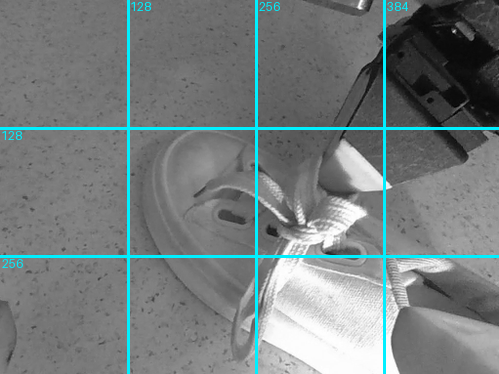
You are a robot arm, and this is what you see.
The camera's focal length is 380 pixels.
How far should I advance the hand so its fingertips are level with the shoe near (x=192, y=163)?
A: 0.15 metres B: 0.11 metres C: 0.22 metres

A

